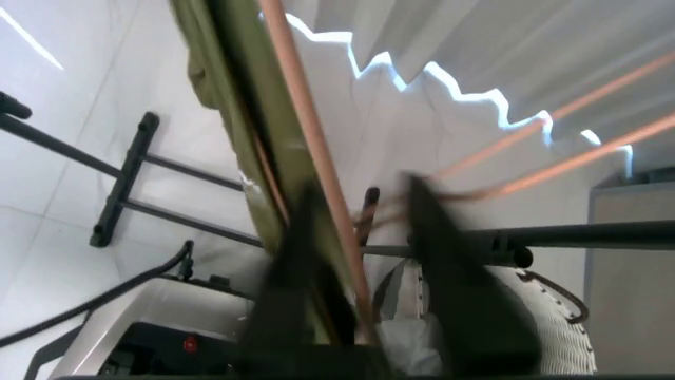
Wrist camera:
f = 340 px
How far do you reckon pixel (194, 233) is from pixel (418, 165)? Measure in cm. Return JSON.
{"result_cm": 74.7}
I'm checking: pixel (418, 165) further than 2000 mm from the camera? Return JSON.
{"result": false}
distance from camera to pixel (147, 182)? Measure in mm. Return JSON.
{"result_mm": 1003}
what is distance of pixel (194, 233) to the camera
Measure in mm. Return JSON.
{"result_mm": 1006}
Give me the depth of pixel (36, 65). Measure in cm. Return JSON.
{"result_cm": 98.8}
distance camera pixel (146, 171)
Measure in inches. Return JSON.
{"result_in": 39.6}
